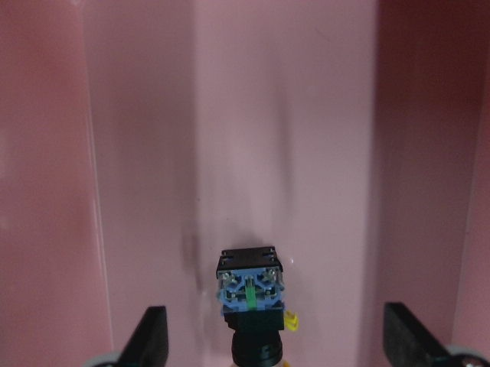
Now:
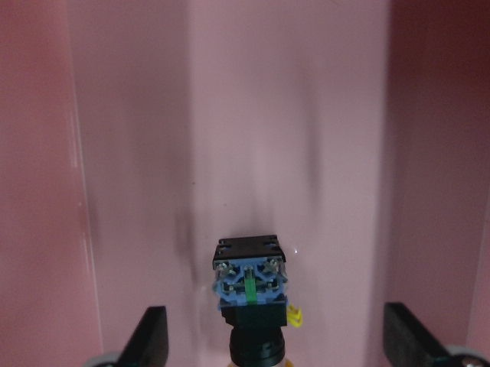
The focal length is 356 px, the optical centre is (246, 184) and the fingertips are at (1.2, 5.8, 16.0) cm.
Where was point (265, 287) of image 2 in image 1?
[264, 295]
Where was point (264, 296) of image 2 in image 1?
[263, 303]
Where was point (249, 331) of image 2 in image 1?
[249, 335]
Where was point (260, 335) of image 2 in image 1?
[260, 338]
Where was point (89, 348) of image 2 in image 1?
[101, 349]
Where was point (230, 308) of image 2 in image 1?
[232, 314]
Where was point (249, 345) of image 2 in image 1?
[250, 348]
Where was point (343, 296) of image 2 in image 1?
[335, 302]
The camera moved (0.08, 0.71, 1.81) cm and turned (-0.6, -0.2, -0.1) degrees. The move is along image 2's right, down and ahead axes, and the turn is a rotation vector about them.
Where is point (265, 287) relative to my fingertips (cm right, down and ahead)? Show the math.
In image 1: (264, 295)
Lens distortion: small
Without the rotation = (264, 295) rotated by (0.6, 0.2, 0.1) degrees = (265, 291)
Shift in y = 291 - 287 = 4 px, too small to triangulate
Depth ~ 16.8 cm
Right of the camera = (x - centre x) * depth / focal length = (265 - 246) * 16.8 / 356 = 0.9 cm
Down from the camera = (y - centre y) * depth / focal length = (287 - 184) * 16.8 / 356 = 4.9 cm
From the fingertips = (right, down, depth) - fingertips = (0.9, 4.9, 16.8) - (1.2, 5.8, 16.0) = (-0.3, -0.9, 0.8) cm
Between the fingers? maybe
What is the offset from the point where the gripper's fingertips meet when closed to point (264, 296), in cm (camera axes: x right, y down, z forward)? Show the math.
In image 1: (263, 303)
Lens distortion: small
Without the rotation = (263, 303) rotated by (0.6, 0.2, 0.1) degrees = (264, 299)
Shift in y = 299 - 296 = 3 px, too small to triangulate
Depth ~ 16.8 cm
Right of the camera = (x - centre x) * depth / focal length = (264 - 246) * 16.8 / 356 = 0.8 cm
Down from the camera = (y - centre y) * depth / focal length = (296 - 184) * 16.8 / 356 = 5.3 cm
From the fingertips = (right, down, depth) - fingertips = (0.8, 5.3, 16.8) - (1.2, 5.8, 16.0) = (-0.4, -0.5, 0.8) cm
Between the fingers? maybe
